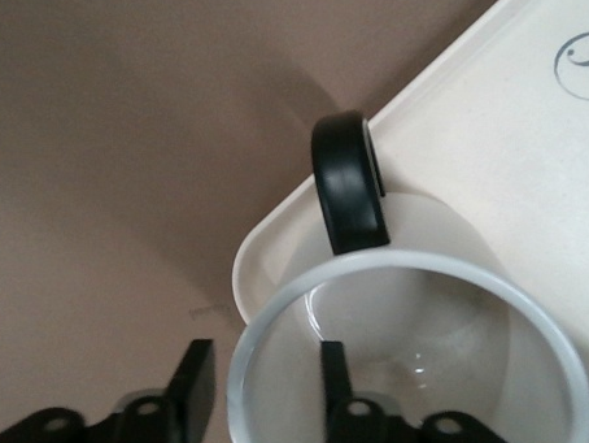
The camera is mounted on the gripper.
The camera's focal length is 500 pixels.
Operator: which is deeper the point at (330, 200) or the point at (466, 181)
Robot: The point at (466, 181)
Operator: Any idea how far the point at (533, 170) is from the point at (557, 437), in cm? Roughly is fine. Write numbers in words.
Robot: Ten centimetres
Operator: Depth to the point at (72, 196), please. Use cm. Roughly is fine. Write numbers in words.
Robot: Twenty-three centimetres
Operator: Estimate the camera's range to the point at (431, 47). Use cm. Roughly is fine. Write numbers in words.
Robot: Nineteen centimetres
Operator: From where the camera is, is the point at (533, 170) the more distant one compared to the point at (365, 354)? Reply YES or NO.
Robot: NO
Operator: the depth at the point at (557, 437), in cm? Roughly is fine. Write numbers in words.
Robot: Thirteen centimetres
